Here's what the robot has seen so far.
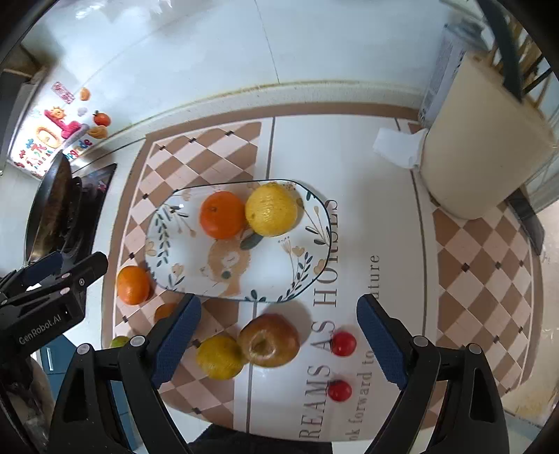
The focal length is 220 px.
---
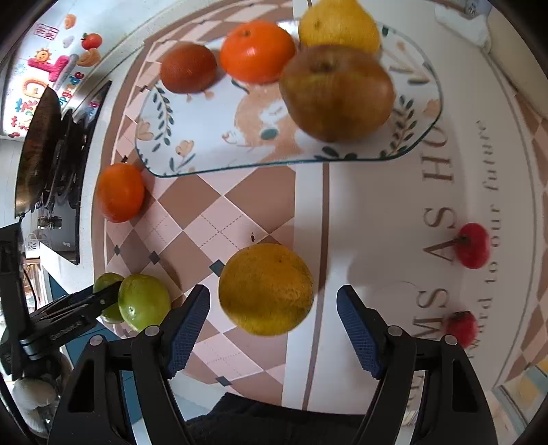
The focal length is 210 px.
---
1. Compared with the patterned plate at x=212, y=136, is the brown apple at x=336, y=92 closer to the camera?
Yes
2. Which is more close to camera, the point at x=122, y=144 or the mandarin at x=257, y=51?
The mandarin at x=257, y=51
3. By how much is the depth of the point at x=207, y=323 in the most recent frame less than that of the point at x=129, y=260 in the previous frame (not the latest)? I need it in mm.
155 mm
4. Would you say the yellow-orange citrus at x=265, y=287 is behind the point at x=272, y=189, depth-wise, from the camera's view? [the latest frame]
No
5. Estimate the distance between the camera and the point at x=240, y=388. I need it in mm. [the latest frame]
164 mm
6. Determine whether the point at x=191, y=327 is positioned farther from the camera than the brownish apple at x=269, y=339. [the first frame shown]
No
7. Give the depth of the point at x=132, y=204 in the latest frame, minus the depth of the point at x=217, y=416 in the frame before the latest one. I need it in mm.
-50 mm
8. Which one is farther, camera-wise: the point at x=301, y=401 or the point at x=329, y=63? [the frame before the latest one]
The point at x=329, y=63
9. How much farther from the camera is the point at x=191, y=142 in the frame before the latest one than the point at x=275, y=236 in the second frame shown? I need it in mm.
221 mm
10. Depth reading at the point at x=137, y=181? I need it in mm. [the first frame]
380 mm
